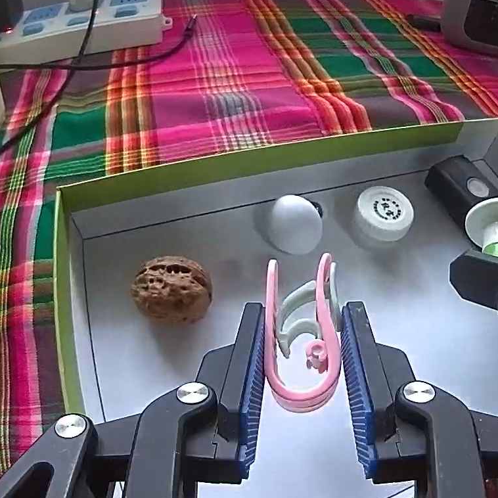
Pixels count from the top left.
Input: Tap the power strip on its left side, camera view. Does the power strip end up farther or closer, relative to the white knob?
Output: closer
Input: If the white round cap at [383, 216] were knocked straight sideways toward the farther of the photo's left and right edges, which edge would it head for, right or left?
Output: left
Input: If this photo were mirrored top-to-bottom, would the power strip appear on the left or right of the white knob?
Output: left
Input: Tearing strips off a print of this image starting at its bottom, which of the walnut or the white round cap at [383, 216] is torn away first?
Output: the walnut
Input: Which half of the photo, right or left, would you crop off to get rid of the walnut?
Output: left
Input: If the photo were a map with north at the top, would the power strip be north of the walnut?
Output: yes
